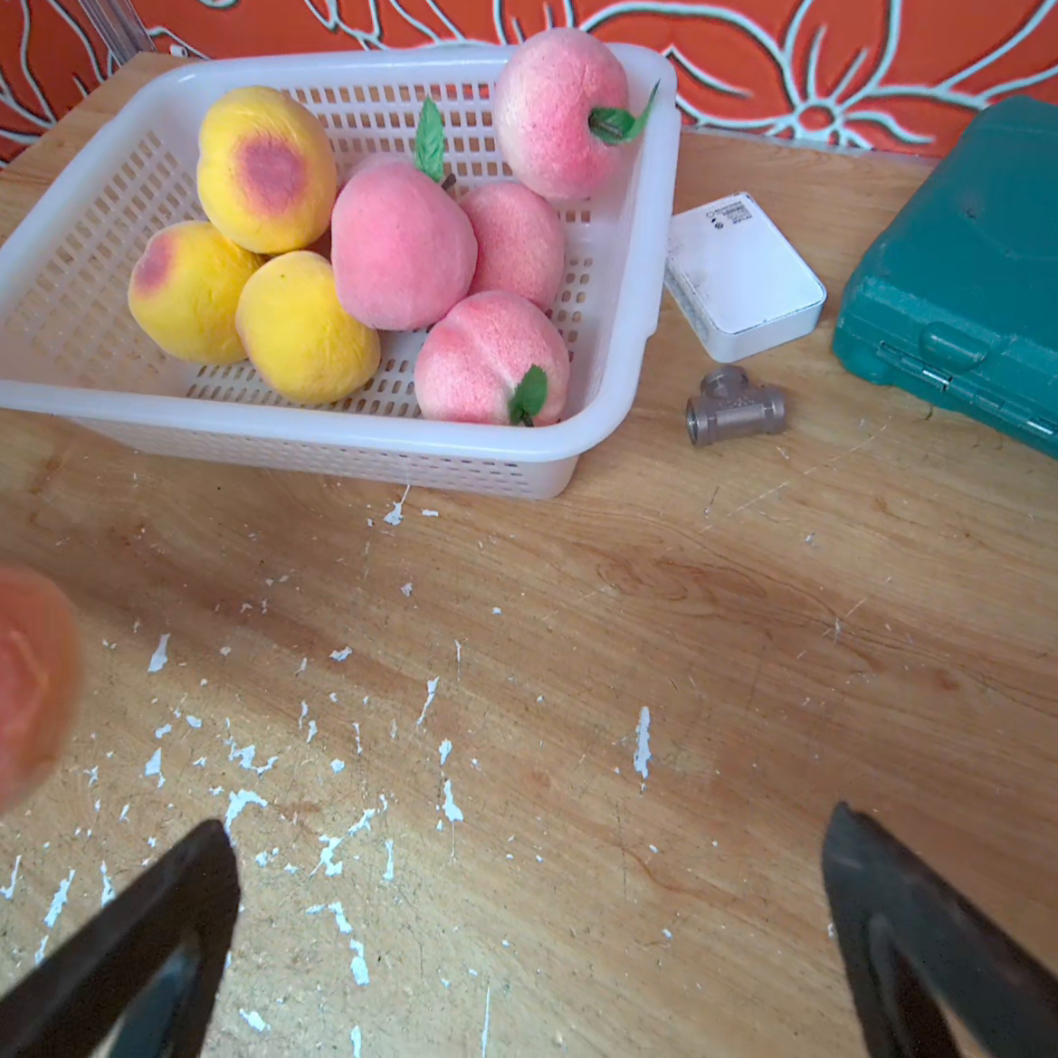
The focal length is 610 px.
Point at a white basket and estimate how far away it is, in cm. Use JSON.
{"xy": [40, 347], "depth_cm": 34.0}
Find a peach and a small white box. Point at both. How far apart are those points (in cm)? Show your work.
Peach: at (492, 339), depth ≈ 29.3 cm
Small white box: at (746, 290), depth ≈ 36.1 cm
Difference across the image ≈ 15.3 cm
Depth difference = 36.1 - 29.3 = 6.8 cm
Distance = √(difference across the image² + depth difference²) = √(15.3² + 6.8²) = 16.7 cm
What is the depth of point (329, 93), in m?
0.397
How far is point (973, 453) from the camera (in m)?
0.317
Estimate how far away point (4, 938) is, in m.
0.268
